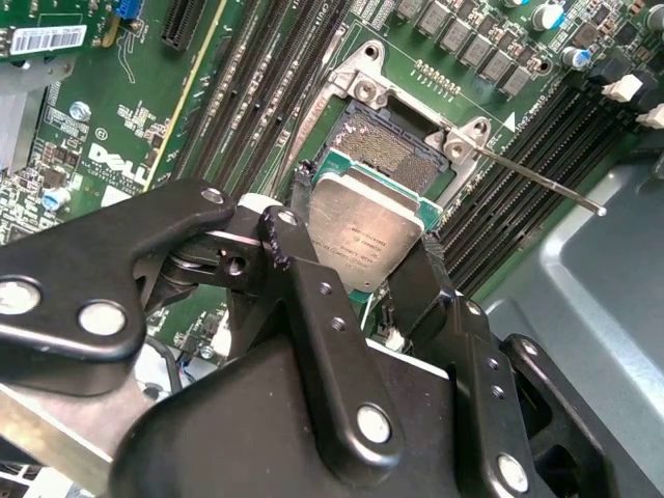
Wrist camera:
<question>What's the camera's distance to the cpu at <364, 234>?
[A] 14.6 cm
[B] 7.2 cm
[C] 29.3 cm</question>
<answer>[A] 14.6 cm</answer>
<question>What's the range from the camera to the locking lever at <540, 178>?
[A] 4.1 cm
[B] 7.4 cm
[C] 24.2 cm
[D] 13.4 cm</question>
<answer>[D] 13.4 cm</answer>
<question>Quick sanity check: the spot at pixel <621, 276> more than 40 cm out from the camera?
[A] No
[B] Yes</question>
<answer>[A] No</answer>
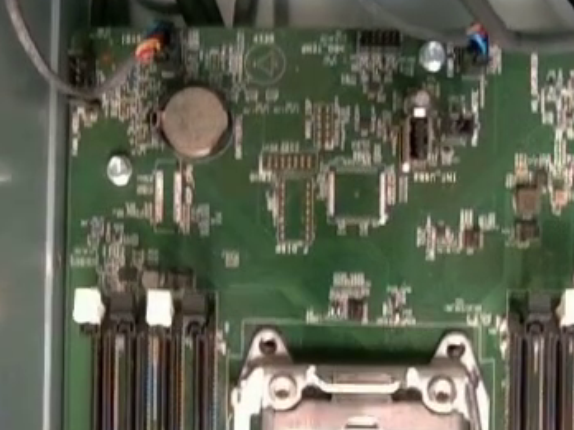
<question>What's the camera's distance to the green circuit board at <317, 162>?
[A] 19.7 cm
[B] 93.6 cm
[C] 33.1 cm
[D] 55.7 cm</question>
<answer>[A] 19.7 cm</answer>
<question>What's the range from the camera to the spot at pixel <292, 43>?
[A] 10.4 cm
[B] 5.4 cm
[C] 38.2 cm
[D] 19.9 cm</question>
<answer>[D] 19.9 cm</answer>
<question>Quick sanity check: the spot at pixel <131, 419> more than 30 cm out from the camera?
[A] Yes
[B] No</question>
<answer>[B] No</answer>
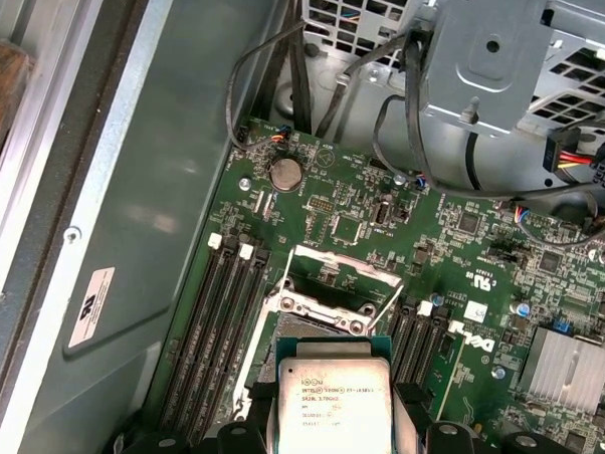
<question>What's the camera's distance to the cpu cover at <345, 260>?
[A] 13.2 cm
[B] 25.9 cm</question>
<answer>[B] 25.9 cm</answer>
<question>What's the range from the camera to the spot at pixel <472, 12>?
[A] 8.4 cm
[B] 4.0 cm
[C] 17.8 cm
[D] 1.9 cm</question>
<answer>[C] 17.8 cm</answer>
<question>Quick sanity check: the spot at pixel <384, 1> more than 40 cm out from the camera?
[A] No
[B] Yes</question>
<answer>[A] No</answer>
